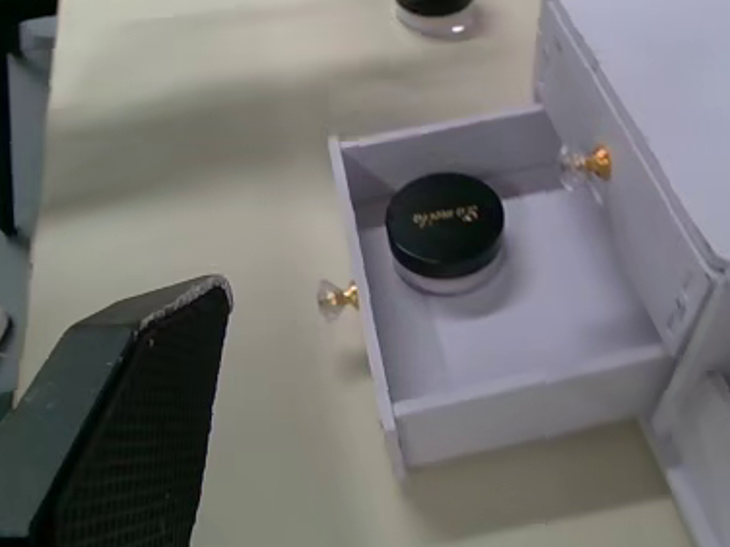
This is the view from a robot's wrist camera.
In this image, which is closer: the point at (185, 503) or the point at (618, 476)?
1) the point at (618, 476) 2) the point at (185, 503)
2)
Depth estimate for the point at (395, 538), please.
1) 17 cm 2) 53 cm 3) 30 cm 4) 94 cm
3)
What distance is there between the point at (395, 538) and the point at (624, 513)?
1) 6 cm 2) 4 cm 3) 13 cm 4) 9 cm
4)
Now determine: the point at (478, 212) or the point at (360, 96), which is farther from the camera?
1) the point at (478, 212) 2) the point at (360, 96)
2)
